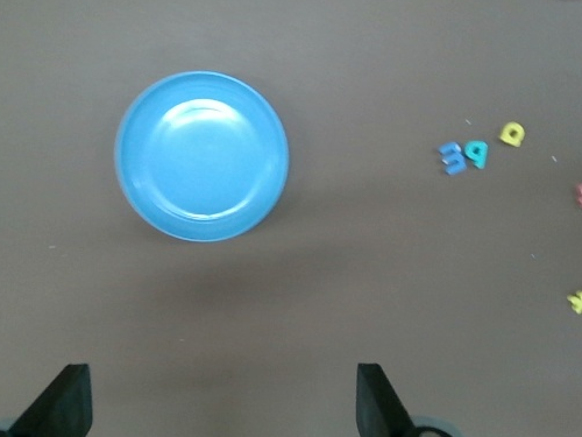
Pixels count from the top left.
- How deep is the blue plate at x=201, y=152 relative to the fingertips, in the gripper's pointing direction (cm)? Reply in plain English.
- Along the tool axis, the blue plate at x=201, y=152 sits beyond the tool tip by 38.2 cm.
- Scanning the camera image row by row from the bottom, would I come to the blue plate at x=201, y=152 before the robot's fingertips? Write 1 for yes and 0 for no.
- 0.
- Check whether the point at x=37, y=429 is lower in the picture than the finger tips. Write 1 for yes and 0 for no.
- 1.
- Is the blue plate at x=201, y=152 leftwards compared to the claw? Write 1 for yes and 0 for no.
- 1
